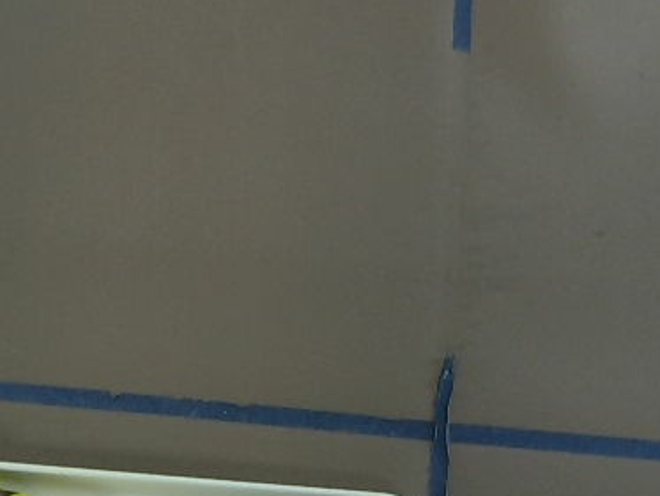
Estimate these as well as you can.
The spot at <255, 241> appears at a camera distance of 42.9 centimetres.
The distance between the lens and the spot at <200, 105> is 43.9 centimetres.
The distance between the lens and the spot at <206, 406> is 41.2 centimetres.
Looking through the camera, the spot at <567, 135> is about 45.6 centimetres away.
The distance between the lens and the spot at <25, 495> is 39.4 centimetres.
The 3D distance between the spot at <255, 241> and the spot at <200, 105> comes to 8.0 centimetres.
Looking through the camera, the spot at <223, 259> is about 42.6 centimetres away.
